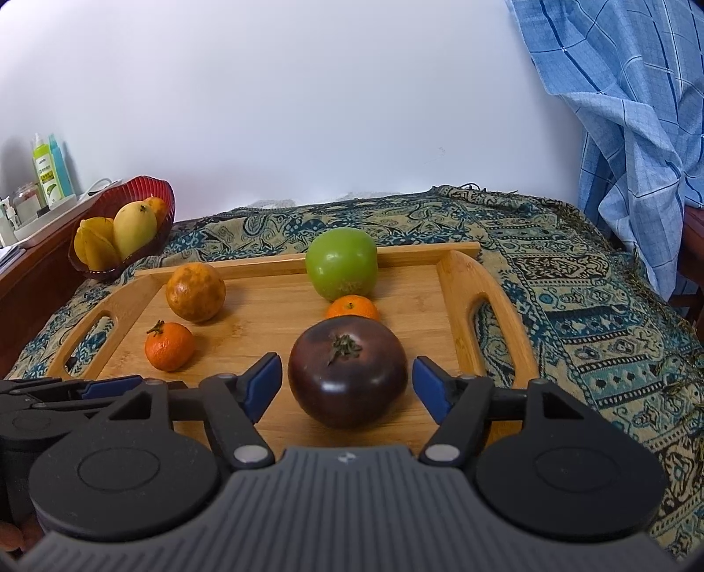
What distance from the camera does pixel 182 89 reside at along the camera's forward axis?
1.681 feet

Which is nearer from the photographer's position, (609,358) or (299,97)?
(609,358)

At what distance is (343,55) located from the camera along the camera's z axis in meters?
0.474

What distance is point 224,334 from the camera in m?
0.253

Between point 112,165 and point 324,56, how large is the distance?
0.551 meters

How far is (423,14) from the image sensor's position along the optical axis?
16.39 inches

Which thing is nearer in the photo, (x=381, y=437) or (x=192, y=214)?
(x=381, y=437)

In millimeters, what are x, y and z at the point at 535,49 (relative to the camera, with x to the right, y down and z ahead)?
(308, -383, 374)

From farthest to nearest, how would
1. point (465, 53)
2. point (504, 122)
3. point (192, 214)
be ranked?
point (192, 214) > point (504, 122) > point (465, 53)

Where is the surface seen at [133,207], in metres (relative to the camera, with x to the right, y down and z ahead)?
(-0.314, -0.108, 0.398)

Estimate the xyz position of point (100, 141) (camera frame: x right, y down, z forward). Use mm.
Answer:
(-598, -336, 567)

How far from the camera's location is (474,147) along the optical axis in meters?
0.541

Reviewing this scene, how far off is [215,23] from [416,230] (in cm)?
54.2

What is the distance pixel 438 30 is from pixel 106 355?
2.160 feet

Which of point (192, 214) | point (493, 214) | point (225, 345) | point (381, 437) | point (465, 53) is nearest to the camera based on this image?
point (381, 437)

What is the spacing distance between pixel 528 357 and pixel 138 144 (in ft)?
2.569

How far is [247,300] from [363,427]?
166mm

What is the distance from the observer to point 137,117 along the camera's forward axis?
0.542 m

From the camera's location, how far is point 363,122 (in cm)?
53.9

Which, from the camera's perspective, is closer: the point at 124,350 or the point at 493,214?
the point at 124,350

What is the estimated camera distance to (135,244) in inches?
16.06

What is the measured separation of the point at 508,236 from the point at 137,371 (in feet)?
1.328

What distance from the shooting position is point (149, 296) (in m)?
0.315
